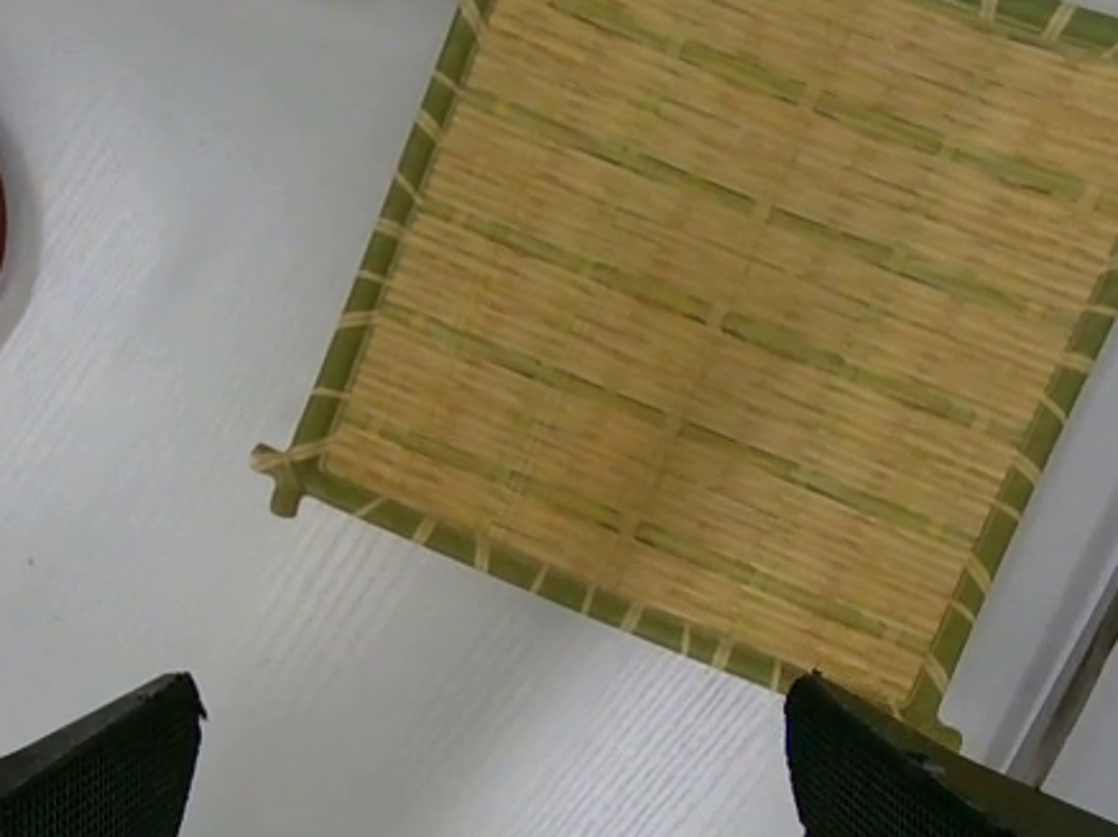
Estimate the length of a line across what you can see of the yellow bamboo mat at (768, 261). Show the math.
True span ≈ 21.1 cm
Edge pixels: (420, 110), (1078, 396)
Span in the image = √((1078 - 420)² + (396 - 110)²) = 717 px
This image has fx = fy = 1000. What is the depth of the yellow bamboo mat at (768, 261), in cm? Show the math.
Distance from the camera = focal length · true span / span in the image = 1000 · 21.1 / 717 = 29.4 cm
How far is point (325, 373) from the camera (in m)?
0.30
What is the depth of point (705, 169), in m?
0.30
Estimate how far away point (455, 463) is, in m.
0.31
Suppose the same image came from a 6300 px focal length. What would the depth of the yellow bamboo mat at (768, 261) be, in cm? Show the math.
Distance from the camera = focal length · true span / span in the image = 6300 · 21.1 / 717 = 185.4 cm
